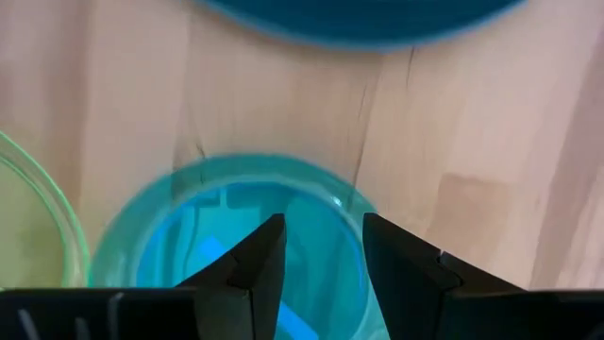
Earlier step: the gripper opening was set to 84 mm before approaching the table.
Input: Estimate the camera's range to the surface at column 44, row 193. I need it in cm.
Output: Roughly 14.4 centimeters
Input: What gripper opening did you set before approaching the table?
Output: 84 mm
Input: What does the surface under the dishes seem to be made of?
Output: It seems to be made of wood.
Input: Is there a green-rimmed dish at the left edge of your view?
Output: Yes, a see-through dish with a green rim is partly in view at the left edge.
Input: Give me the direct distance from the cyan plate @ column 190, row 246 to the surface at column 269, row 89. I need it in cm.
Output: Roughly 8.9 centimeters
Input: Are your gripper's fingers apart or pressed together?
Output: Apart
